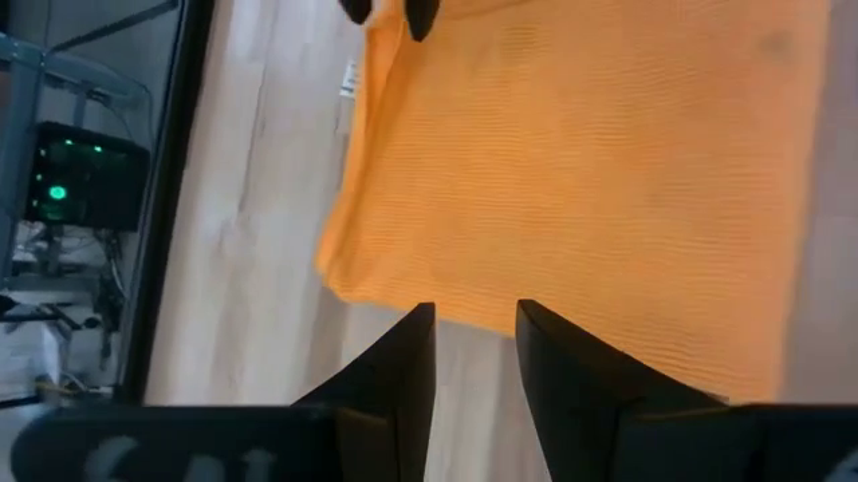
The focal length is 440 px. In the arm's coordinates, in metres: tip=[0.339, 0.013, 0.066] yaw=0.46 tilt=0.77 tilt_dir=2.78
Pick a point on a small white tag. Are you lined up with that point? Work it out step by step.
Small white tag: at (350, 79)
Where the gripper would land if it went straight down: (563, 323)
Offset right in the image ≈ -0.118 m
Offset up in the image ≈ 0.144 m
Image right, in the arm's axes = (cos(yaw), sin(yaw)) = (cos(0.46), sin(0.46)) = (0.896, 0.444)
Image up, in the arm's axes = (-sin(yaw), cos(yaw)) = (-0.444, 0.896)
Move = offset right × image right + offset up × image up = -0.118 × (0.896, 0.444) + 0.144 × (-0.444, 0.896) = (-0.170, 0.077) m
New position = tip + move = (0.339, 0.013) + (-0.170, 0.077) = (0.169, 0.090) m
Length of the move = √((-0.170)² + 0.077²) = 0.187 m
Lined up (within 0.02 m)? 0.187 ≥ 0.02, so no
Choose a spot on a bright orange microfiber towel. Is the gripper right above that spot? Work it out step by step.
Bright orange microfiber towel: at (582, 135)
Where the gripper would land if it went straight down: (563, 323)
Offset right in the image ≈ 0.014 m
Offset up in the image ≈ 0.072 m
Image right, in the arm's axes = (cos(yaw), sin(yaw)) = (cos(0.46), sin(0.46)) = (0.896, 0.444)
Image up, in the arm's axes = (-sin(yaw), cos(yaw)) = (-0.444, 0.896)
Move = offset right × image right + offset up × image up = 0.014 × (0.896, 0.444) + 0.072 × (-0.444, 0.896) = (-0.019, 0.071) m
New position = tip + move = (0.339, 0.013) + (-0.019, 0.071) = (0.320, 0.084) m
Length of the move = √((-0.019)² + 0.071²) = 0.073 m
Lined up (within 0.02 m)? 0.073 ≥ 0.02, so no
